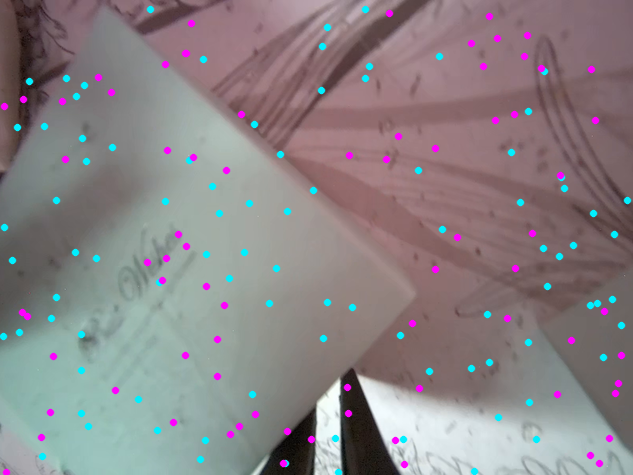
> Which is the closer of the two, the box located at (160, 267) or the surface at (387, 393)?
the box located at (160, 267)
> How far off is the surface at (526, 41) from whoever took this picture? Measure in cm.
about 6.4 centimeters
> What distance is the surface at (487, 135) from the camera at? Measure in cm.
about 7.1 centimeters
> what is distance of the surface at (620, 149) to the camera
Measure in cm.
about 6.2 centimeters
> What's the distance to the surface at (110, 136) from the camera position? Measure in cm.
about 6.8 centimeters
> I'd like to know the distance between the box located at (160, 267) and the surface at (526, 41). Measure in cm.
about 10.5 centimeters
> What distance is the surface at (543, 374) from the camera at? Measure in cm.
about 7.9 centimeters
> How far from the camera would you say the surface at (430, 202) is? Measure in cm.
about 8.0 centimeters
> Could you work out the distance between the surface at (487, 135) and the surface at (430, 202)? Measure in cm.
about 2.2 centimeters
